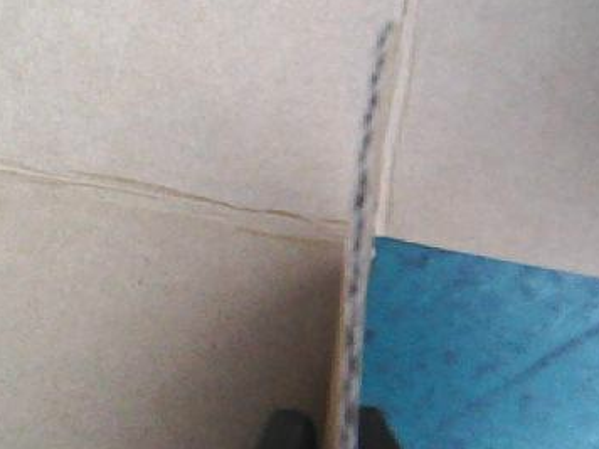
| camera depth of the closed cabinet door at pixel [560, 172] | not in frame |
| box (x, y) | [27, 310] |
| point [510, 32] camera depth | 163 millimetres |
